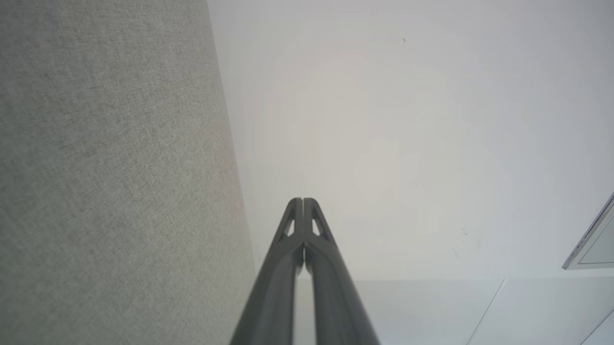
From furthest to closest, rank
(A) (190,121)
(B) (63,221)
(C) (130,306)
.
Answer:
(A) (190,121) → (C) (130,306) → (B) (63,221)

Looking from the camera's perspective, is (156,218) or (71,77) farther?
(156,218)

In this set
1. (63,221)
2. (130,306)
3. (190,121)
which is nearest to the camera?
(63,221)

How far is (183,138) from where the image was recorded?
0.777ft

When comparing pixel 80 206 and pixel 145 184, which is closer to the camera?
pixel 80 206

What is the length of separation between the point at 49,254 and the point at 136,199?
2.47 inches

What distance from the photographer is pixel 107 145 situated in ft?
0.494

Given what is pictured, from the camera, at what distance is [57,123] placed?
120 mm

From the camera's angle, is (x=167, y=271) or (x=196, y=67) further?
(x=196, y=67)

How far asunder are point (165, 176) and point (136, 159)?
3.5cm

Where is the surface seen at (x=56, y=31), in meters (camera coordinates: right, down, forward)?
(-0.138, -0.072, 0.119)

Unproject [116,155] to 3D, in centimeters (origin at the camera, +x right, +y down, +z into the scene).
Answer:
(-13.2, -0.5, 15.8)

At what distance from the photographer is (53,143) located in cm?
11.8

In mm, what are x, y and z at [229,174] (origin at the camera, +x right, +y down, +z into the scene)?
(-124, 17, 372)

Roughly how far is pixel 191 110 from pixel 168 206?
0.109m

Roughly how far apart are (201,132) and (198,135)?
12 millimetres

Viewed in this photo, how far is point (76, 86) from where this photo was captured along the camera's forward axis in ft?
0.431

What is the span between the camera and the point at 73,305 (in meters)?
0.125

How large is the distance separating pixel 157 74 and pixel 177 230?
0.144 meters

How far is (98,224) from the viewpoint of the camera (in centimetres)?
14.2

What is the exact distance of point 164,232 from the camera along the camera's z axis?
0.202 m

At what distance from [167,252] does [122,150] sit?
0.098m

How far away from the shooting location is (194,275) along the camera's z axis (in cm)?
24.7
